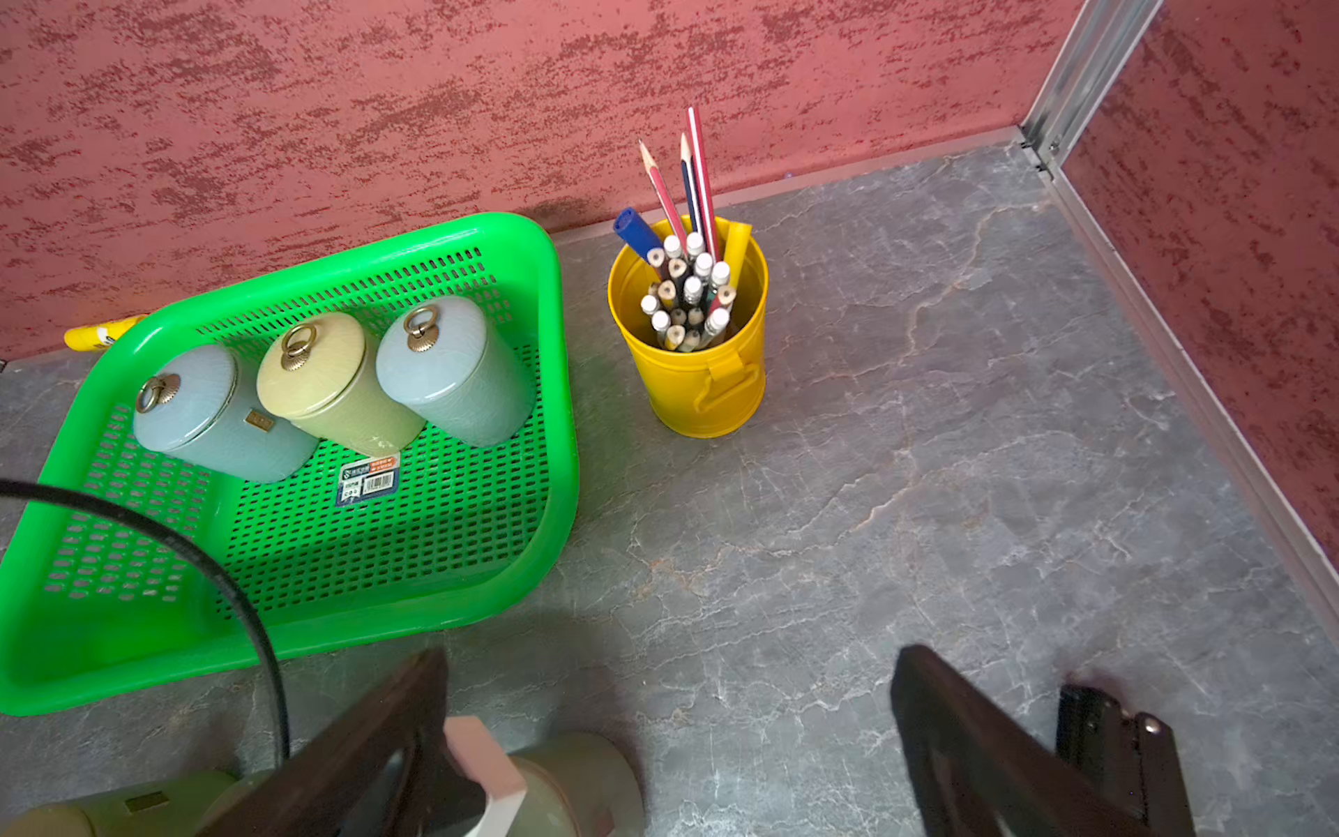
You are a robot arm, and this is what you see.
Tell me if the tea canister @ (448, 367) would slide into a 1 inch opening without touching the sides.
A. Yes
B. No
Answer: B.
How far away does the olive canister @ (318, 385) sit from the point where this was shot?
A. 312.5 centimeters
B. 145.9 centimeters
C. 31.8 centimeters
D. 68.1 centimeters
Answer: C.
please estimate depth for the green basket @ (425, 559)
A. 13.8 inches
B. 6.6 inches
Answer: A.
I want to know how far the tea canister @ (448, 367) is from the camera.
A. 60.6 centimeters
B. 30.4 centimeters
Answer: B.
